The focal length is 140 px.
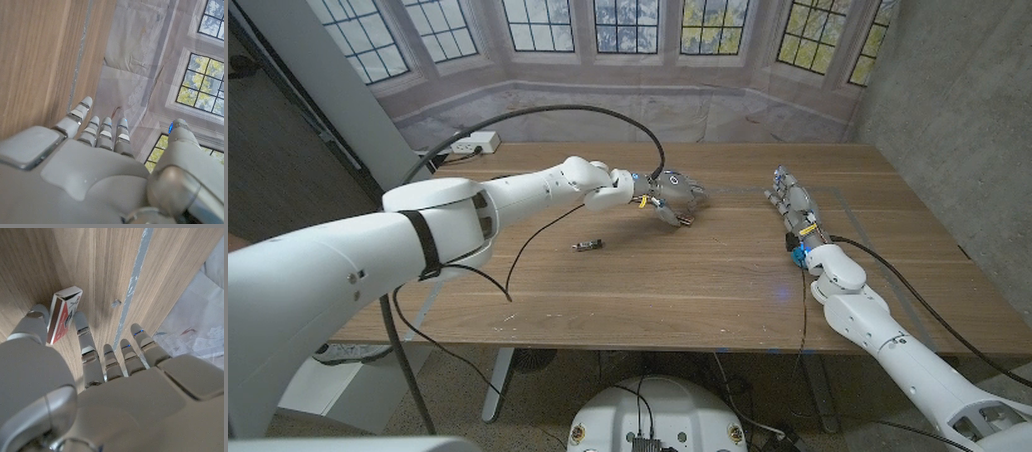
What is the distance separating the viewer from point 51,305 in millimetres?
121

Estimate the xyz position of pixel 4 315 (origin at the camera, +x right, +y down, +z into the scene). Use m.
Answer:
(-0.096, -0.020, 0.113)

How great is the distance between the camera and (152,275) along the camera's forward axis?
0.244m

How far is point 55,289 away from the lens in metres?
0.132

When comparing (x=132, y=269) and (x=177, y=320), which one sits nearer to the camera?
(x=132, y=269)

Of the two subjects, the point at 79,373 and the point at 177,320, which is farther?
the point at 177,320

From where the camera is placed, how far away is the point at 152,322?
1.497ft

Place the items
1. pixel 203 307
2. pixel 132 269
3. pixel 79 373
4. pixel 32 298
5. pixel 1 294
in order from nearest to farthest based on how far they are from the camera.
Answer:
pixel 1 294 → pixel 32 298 → pixel 132 269 → pixel 79 373 → pixel 203 307

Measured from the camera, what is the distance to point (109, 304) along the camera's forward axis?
8.52 inches

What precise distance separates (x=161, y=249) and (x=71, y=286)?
14.4 cm

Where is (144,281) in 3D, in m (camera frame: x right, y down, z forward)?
(0.053, -0.089, 0.241)

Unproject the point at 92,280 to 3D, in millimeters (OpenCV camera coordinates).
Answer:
(-23, -62, 158)

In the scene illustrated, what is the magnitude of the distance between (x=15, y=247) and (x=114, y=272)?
11.0 centimetres

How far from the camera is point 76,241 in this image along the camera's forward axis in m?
0.115

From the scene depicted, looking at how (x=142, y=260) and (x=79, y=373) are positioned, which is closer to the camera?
(x=142, y=260)

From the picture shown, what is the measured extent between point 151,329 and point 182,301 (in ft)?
0.407

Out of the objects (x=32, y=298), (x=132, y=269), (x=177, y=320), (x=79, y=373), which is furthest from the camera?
(x=177, y=320)

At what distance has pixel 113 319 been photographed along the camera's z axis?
263 mm

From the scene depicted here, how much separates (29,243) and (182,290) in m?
0.427

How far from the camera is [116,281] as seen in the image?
189 mm

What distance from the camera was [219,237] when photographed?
323 mm

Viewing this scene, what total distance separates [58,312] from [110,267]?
85 mm

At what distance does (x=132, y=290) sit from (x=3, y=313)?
18.5cm
